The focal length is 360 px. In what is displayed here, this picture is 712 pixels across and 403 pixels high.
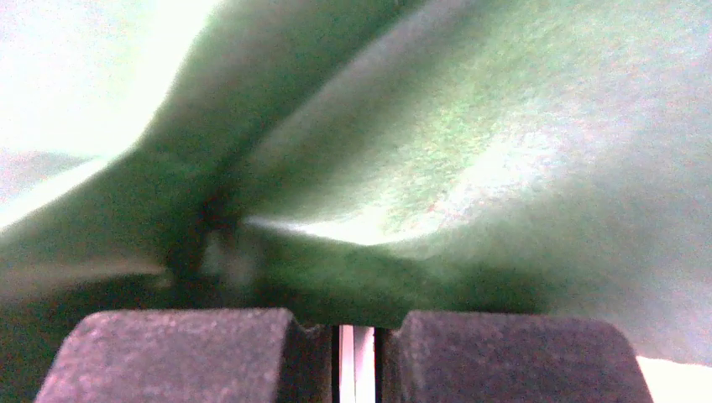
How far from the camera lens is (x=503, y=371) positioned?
0.031m

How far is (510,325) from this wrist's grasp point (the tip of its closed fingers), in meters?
0.117

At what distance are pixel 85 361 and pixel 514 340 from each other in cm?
3.9

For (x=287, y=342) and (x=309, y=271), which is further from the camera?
(x=309, y=271)

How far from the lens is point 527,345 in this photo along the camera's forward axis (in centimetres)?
3.2

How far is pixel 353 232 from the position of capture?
0.374 ft

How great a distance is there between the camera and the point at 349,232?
0.375 ft

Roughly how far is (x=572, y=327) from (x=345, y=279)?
80 millimetres

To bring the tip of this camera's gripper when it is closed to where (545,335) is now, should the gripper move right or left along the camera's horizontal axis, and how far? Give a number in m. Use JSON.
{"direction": "right", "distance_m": 0.018}

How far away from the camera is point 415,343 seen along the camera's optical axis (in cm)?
3.3

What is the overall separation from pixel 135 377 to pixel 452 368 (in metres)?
0.027

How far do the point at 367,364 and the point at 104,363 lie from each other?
0.084 meters

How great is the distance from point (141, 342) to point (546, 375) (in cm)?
3.6

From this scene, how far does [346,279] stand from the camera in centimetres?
10.9

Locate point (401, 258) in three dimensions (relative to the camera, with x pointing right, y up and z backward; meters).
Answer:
(0.012, -0.015, -0.109)

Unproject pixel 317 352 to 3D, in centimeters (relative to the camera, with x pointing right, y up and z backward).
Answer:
(-0.6, -1.9, -4.8)

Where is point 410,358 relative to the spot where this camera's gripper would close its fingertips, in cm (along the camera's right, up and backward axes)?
(0.6, 0.2, 11.6)

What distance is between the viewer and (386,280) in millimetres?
107

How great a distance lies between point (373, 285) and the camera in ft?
0.352

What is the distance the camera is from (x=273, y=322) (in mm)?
35

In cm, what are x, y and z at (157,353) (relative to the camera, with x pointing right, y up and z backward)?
(-1.8, -1.3, -3.2)

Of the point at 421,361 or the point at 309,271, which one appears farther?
the point at 309,271
